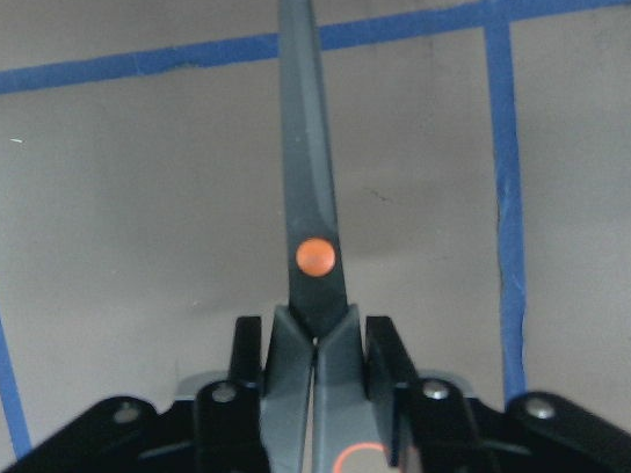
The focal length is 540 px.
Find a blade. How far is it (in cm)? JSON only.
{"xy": [318, 302], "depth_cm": 14.3}
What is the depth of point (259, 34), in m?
0.23
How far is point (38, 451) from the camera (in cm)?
9.6
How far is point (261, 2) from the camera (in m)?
0.23
